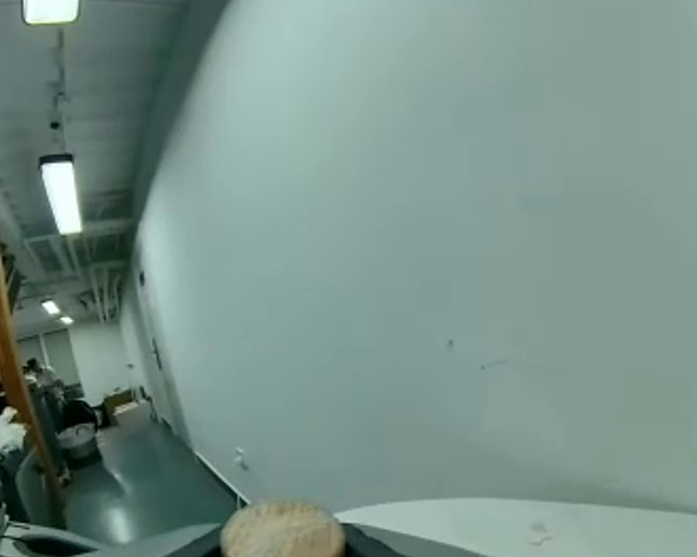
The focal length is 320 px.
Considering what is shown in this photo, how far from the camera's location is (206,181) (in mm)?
1235

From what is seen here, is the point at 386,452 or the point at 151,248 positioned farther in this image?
the point at 151,248

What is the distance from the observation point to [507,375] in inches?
18.12

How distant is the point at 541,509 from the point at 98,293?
14.571 ft

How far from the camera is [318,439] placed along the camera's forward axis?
85.1 centimetres

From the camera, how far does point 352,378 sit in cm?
71.9

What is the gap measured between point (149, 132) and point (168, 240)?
0.766m

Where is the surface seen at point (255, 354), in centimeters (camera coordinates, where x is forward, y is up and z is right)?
(110.1, -26.7, -33.3)

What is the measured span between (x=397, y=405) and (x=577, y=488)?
1.172 ft

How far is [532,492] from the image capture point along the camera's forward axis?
0.410 m

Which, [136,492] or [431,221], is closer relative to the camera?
[431,221]

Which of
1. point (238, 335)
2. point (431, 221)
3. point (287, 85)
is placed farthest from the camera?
point (238, 335)

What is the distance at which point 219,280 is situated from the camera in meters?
1.255

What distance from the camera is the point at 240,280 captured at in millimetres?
1109

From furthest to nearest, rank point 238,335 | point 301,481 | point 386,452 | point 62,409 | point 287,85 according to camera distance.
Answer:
point 62,409 → point 238,335 → point 301,481 → point 287,85 → point 386,452

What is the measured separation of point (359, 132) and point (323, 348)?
1.610ft

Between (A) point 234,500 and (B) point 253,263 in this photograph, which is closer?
(B) point 253,263

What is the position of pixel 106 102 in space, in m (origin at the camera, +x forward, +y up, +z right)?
(1.593, 1.159, -1.348)

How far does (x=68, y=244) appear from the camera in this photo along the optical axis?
2.579 m

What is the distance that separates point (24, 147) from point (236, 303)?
1942mm

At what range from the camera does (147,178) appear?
2032 mm

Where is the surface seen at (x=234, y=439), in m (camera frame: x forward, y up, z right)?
(1.426, -0.811, -0.578)

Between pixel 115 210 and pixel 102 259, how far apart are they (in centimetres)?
91.7
